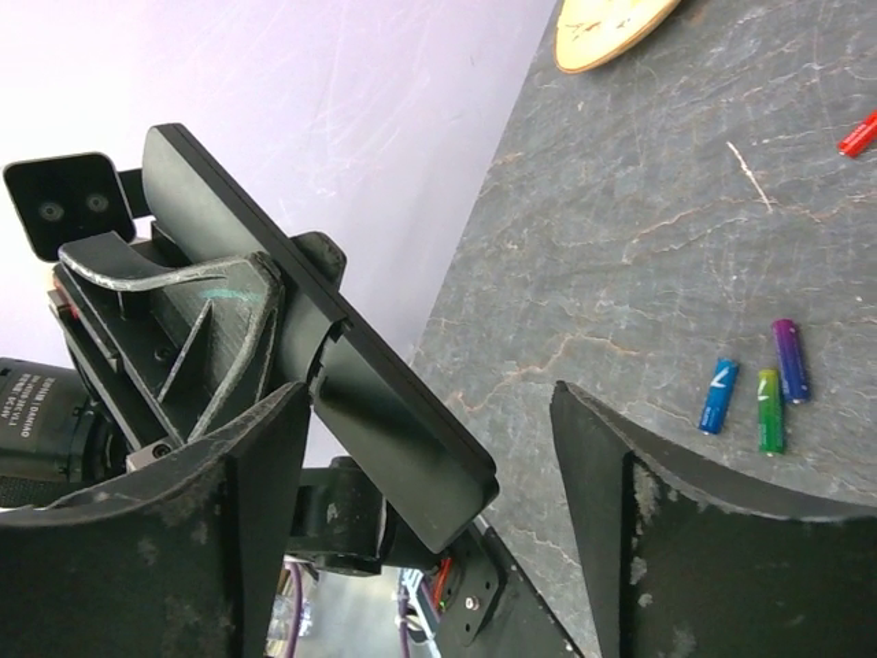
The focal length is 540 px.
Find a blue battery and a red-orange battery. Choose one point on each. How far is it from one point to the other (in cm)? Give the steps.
Blue battery: pixel (720, 391), depth: about 29.3 cm
Red-orange battery: pixel (854, 144), depth: about 26.8 cm
Difference in the image plane: about 13.9 cm
Depth difference = 29.3 - 26.8 = 2.5 cm
Distance = sqrt(difference in the image plane^2 + depth difference^2) = sqrt(13.9^2 + 2.5^2) = 14.1 cm
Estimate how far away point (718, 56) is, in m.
0.376
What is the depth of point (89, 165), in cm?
23.1
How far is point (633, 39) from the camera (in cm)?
43.5
